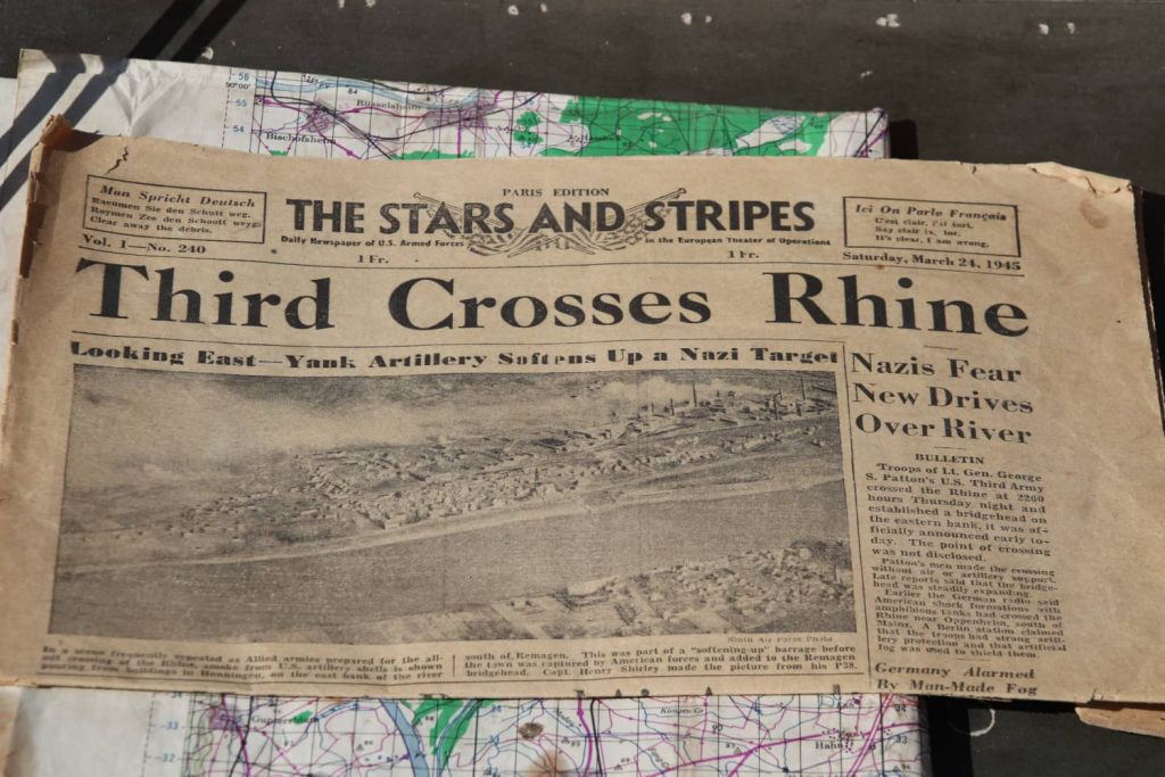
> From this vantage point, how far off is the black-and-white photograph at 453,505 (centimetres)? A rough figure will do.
46
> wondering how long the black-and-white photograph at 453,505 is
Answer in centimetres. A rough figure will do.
22
